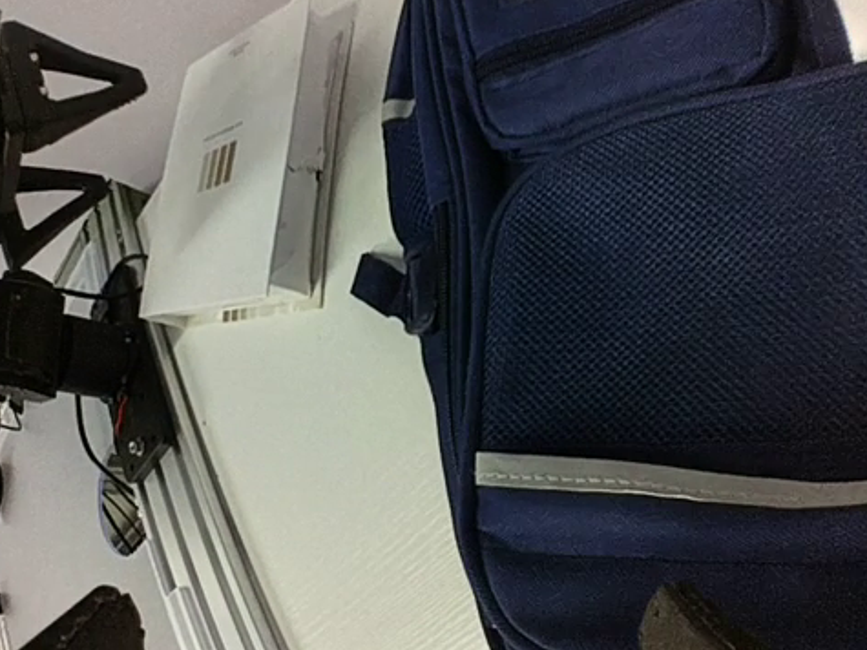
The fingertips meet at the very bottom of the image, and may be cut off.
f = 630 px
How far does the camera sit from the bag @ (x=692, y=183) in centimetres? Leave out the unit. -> 16.1
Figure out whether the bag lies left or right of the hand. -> right
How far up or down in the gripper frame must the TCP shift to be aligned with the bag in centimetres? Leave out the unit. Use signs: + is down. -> -4.7
